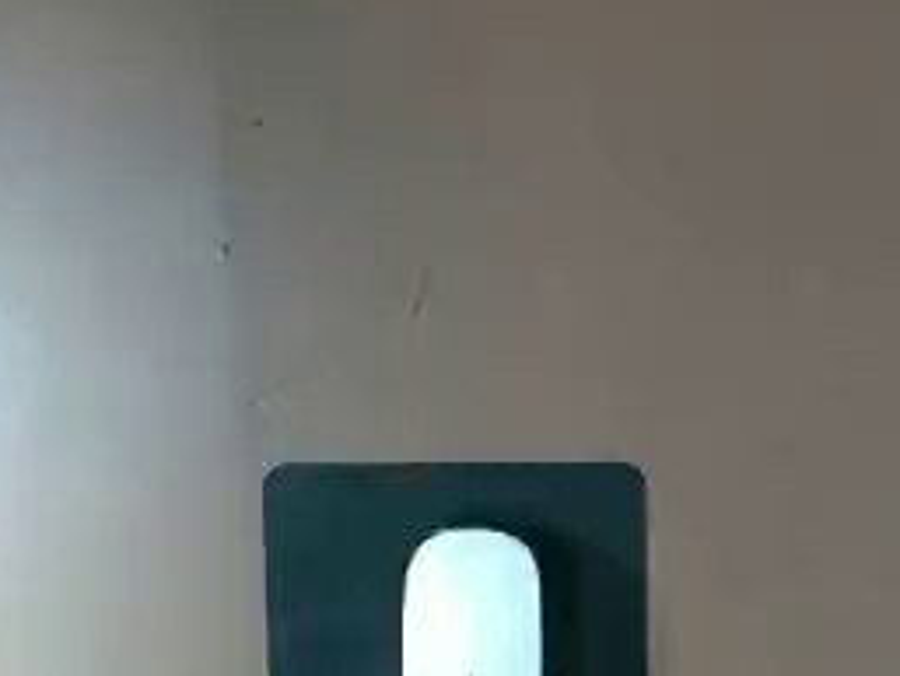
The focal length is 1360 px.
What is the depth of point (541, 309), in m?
0.575
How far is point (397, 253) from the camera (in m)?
0.574
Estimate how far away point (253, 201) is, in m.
0.574
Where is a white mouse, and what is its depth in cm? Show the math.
Position in the image: (471, 579)
Opposite edges: (404, 658), (541, 658)
Size in the image = 541 - 404 = 137 px
True size ≈ 5.7 cm
Distance from the camera = focal length · true size / size in the image = 1360 · 5.7 / 137 = 56.6 cm
